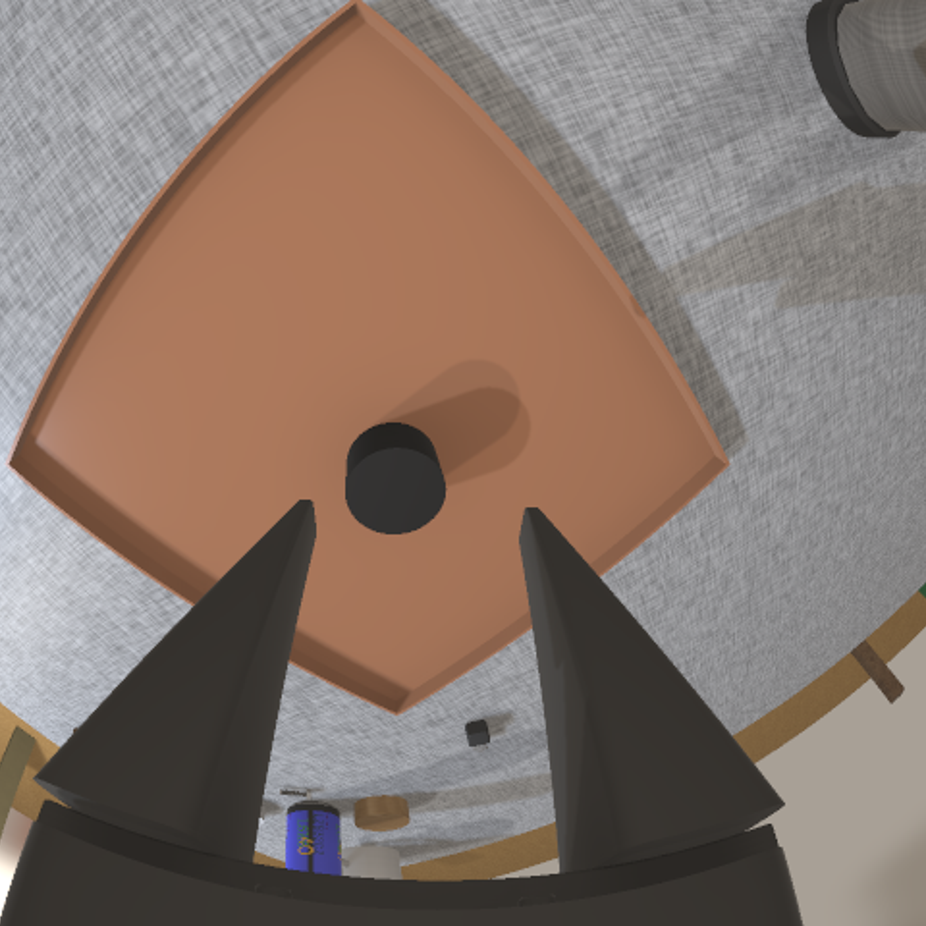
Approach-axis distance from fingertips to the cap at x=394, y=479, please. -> approximately 0.059m
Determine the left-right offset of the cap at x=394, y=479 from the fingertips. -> 0.011m to the left
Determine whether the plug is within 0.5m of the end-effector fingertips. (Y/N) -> Y
